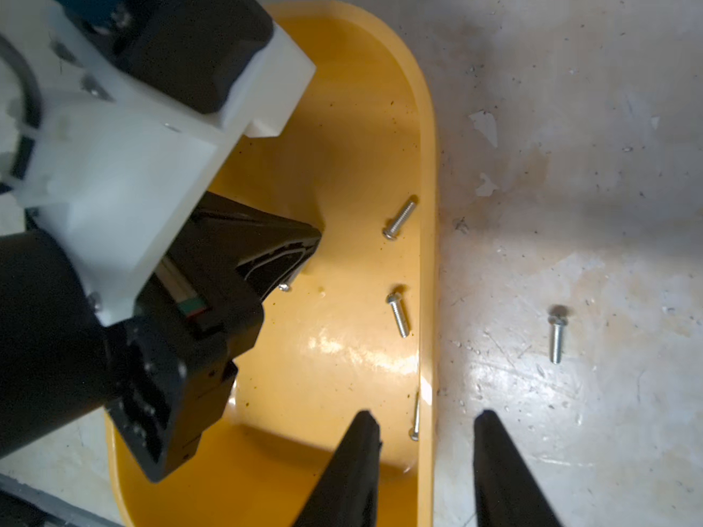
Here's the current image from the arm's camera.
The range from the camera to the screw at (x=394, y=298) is 198 mm.
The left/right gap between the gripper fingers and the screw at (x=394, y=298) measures 7 mm left.
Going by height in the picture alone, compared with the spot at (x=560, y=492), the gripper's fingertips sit higher.
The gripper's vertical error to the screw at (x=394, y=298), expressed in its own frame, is 32 mm down.
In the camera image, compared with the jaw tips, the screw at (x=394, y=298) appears higher.
